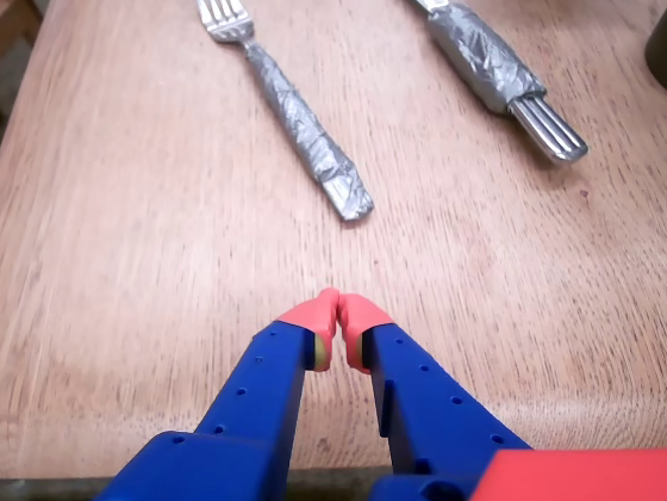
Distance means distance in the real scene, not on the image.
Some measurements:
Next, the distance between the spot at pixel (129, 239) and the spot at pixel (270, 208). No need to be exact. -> ~4 cm.
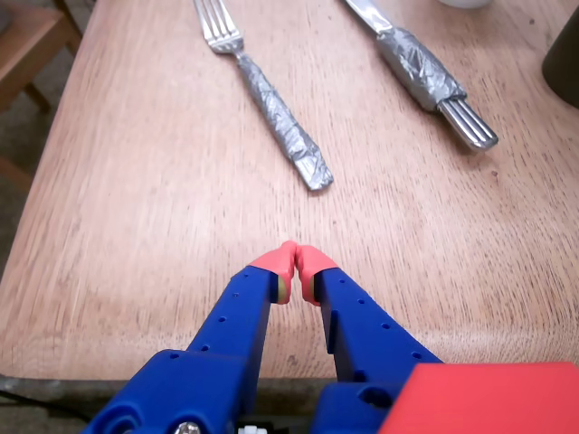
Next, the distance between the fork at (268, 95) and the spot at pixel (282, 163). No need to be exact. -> ~3 cm.
